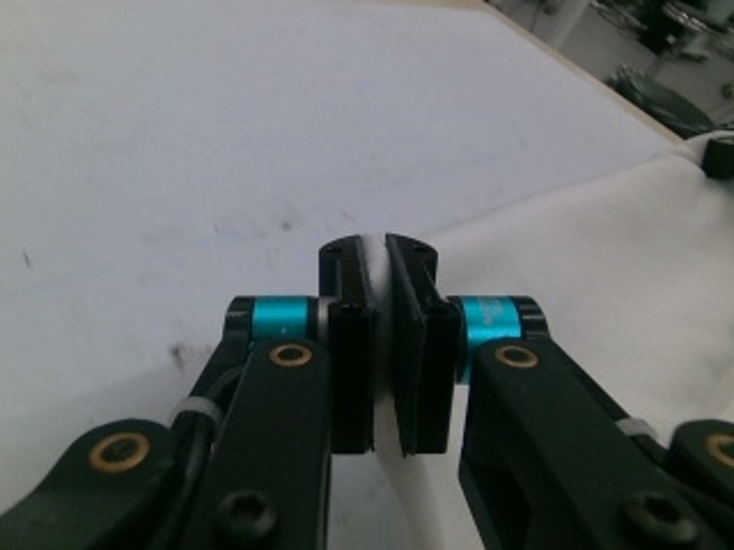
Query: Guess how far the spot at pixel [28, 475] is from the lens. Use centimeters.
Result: 11.5
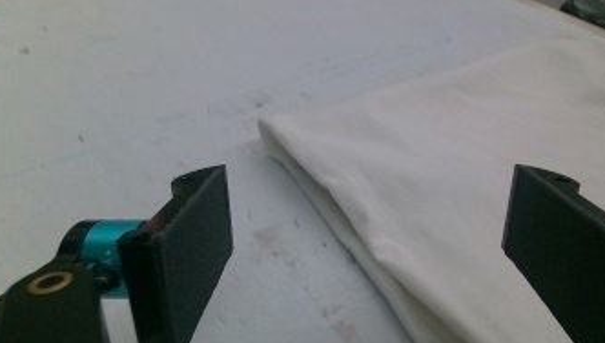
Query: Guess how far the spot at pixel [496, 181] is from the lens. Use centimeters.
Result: 21.2
